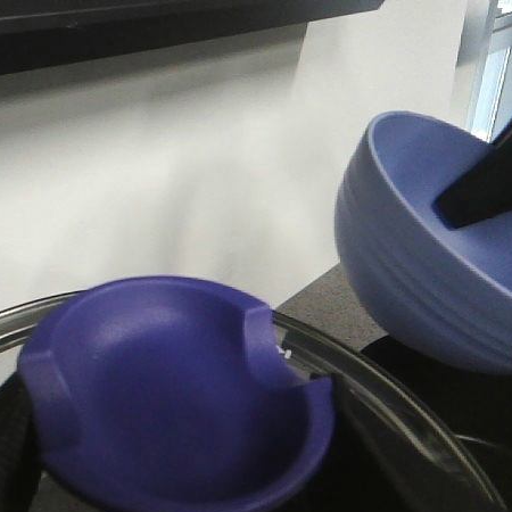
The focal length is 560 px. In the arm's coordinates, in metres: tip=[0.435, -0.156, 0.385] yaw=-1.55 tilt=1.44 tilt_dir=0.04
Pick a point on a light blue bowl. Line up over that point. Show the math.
Light blue bowl: at (456, 292)
Going straight down, the gripper lands at: (176, 409)
Error right in the picture ≈ 0.107 m
Error up in the picture ≈ 0.101 m
Picture right, in the arm's axes = (cos(yaw), sin(yaw)) = (cos(-1.55), sin(-1.55)) = (0.021, -1.000)
Picture up, in the arm's axes = (-sin(yaw), cos(yaw)) = (1.000, 0.021)
Move = error right × picture right + error up × picture up = 0.107 × (0.021, -1.000) + 0.101 × (1.000, 0.021) = (0.103, -0.105) m
New position = tip + move = (0.435, -0.156) + (0.103, -0.105) = (0.538, -0.261) m
Distance to move = √(0.103² + (-0.105)²) = 0.147 m
Lined up to begin with (within 0.02 m)? 0.147 ≥ 0.02, so no
